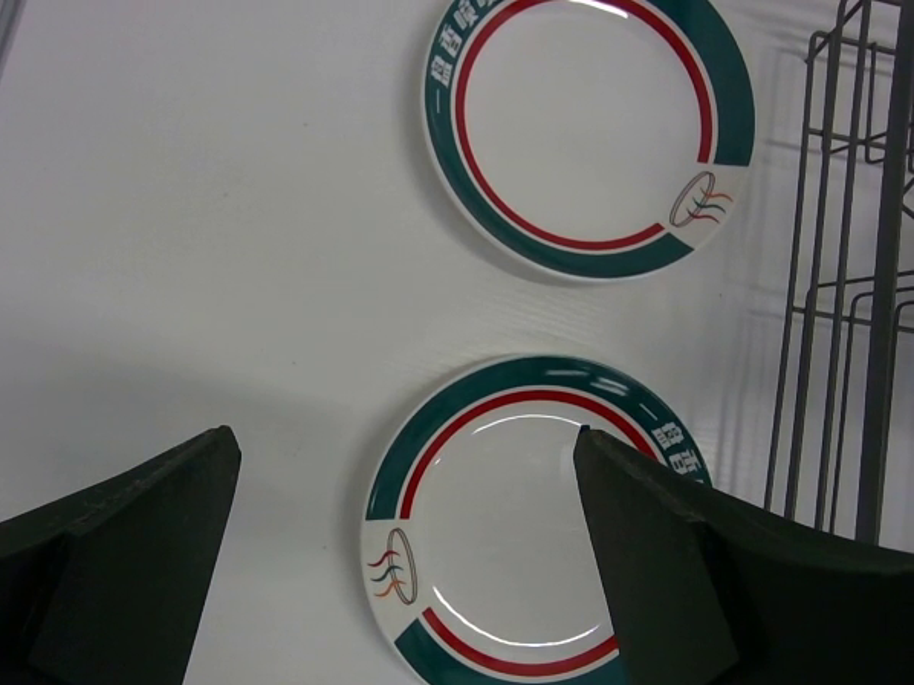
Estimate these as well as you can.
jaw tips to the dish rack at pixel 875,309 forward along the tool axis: 16.1 centimetres.
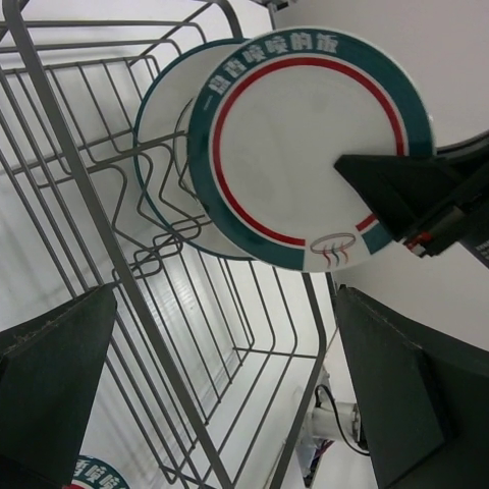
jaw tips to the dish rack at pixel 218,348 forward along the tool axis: 13.0 centimetres.
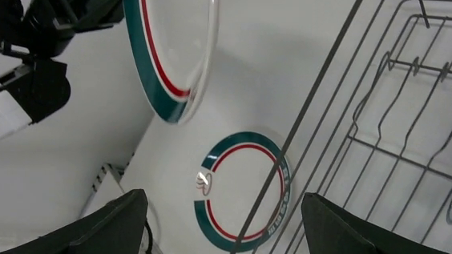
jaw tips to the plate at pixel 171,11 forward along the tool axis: 17.6 centimetres.
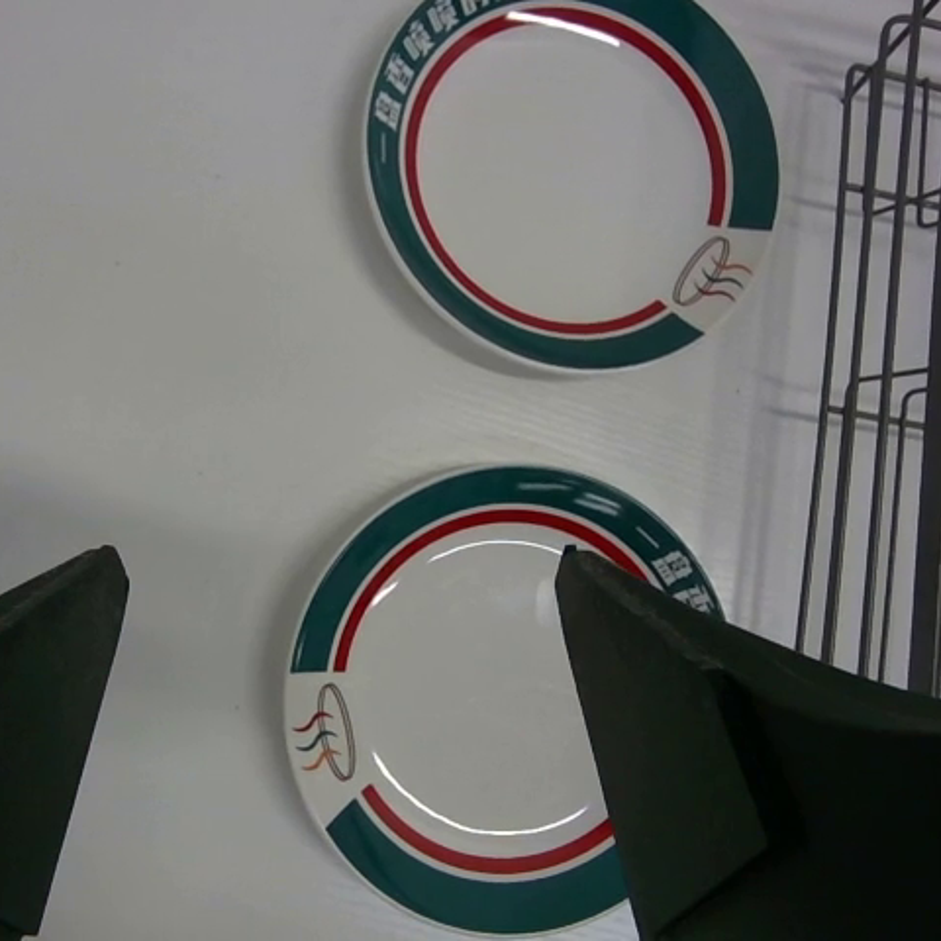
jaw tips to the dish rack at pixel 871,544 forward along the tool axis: 12.5 centimetres.
